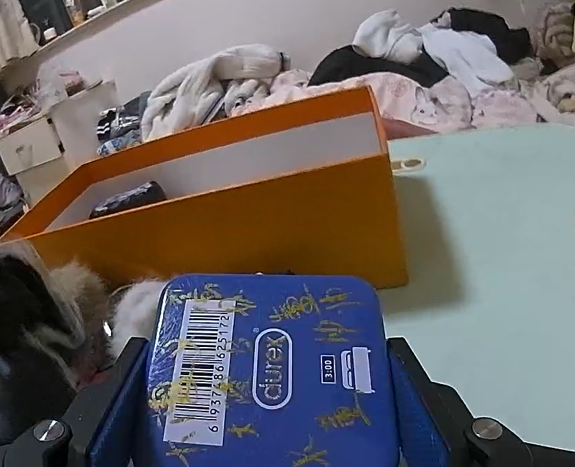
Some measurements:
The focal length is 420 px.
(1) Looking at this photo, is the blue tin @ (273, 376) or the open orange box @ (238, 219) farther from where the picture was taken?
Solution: open orange box
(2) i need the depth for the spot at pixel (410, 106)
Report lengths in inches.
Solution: 22.9
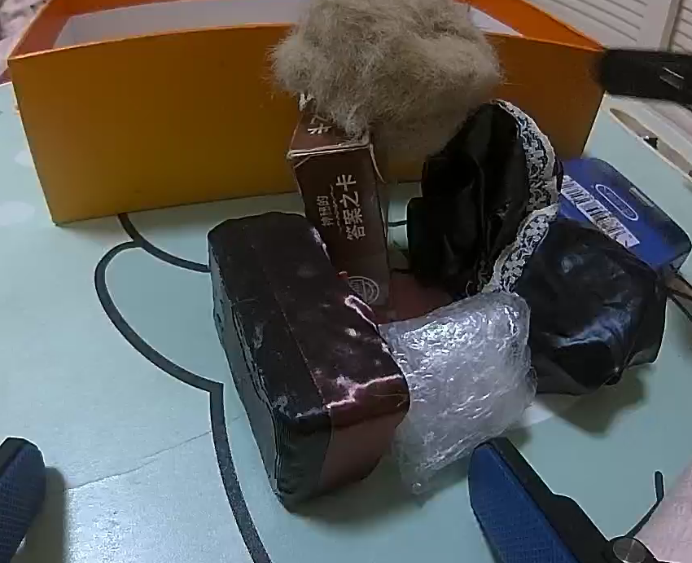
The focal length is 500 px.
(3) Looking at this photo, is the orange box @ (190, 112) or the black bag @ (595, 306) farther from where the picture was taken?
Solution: orange box
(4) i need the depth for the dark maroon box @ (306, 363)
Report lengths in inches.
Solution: 3.5
